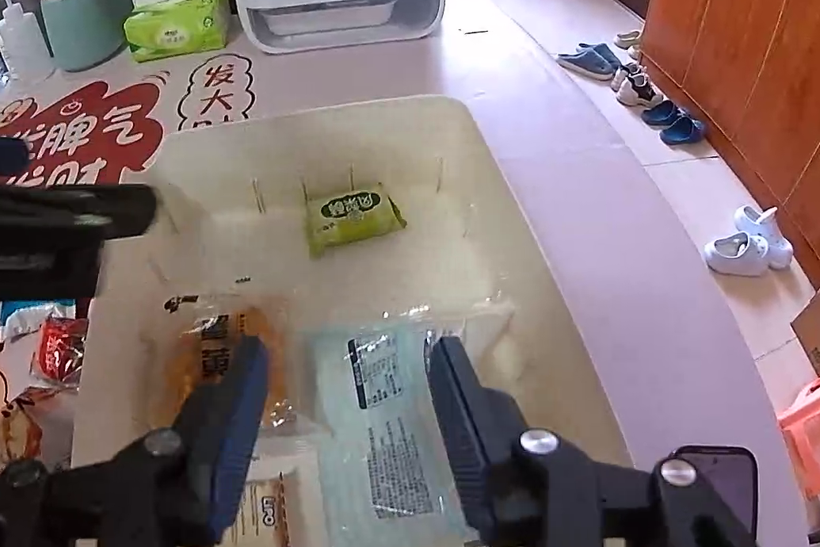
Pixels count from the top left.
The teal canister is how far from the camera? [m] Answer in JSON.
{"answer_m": 0.575}
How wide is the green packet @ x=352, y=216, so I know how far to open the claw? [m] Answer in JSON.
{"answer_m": 0.039}
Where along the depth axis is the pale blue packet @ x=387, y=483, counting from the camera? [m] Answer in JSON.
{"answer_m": 0.218}
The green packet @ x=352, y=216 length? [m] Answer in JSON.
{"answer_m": 0.067}
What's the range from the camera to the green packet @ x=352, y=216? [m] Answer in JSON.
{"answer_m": 0.354}
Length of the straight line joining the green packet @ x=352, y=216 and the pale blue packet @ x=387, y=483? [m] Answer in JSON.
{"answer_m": 0.193}
